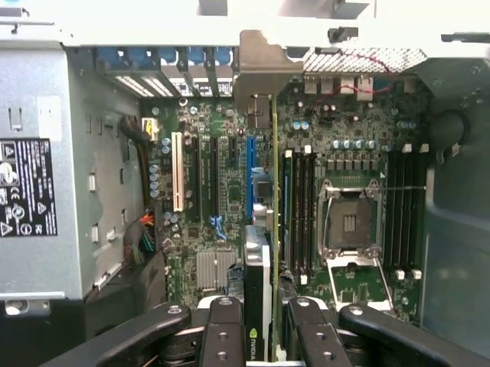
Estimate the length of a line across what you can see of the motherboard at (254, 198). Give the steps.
True span ≈ 31.7 cm
Opposite edges: (151, 197), (423, 202)
Span in the image = √((423 − 151)² + (202 − 197)²) = 272 px
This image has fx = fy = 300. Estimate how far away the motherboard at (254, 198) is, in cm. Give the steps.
Distance from the camera = focal length × true span / span in the image = 300 × 31.7 / 272 = 35.0 cm
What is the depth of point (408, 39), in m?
0.19
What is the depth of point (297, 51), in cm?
22.7
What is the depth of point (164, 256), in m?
0.35
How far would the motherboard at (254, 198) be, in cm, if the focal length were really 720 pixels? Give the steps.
Distance from the camera = focal length × true span / span in the image = 720 × 31.7 / 272 = 83.9 cm
